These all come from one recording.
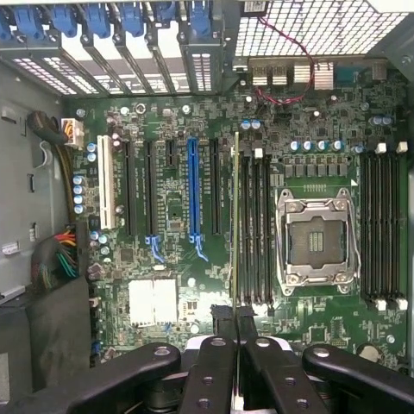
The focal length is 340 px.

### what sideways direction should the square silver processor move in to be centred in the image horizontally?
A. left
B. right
A

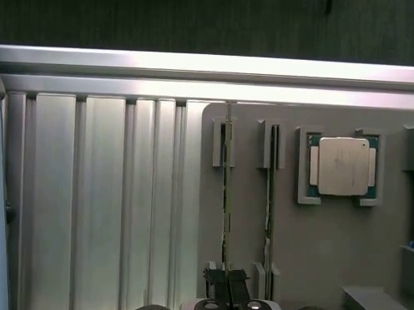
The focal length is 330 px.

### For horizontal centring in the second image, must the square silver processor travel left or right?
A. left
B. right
A

